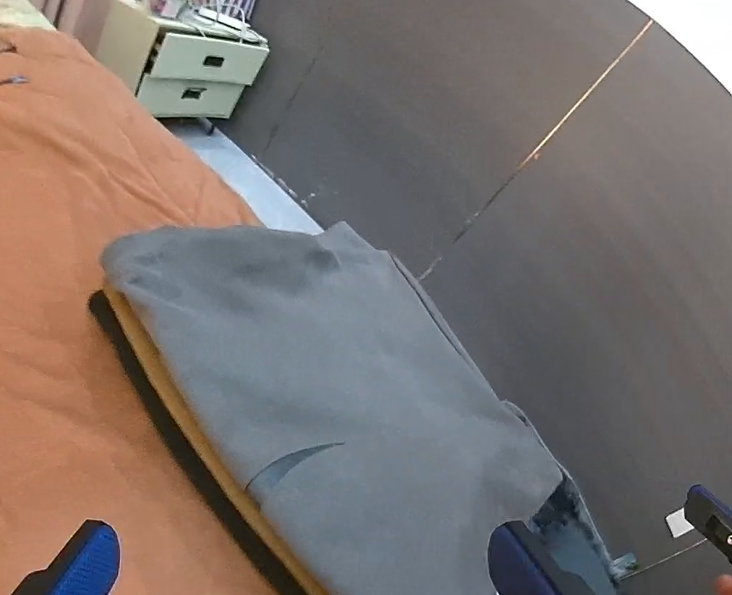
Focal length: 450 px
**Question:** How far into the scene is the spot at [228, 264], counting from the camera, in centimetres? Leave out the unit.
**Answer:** 29.6

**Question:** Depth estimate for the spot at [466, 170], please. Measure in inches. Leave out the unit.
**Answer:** 43.2

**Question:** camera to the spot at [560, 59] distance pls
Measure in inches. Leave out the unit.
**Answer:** 35.3

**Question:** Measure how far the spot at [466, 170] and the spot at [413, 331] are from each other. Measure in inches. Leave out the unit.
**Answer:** 33.2

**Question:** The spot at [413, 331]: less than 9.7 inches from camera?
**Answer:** No

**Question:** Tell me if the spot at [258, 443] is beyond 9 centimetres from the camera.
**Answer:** Yes

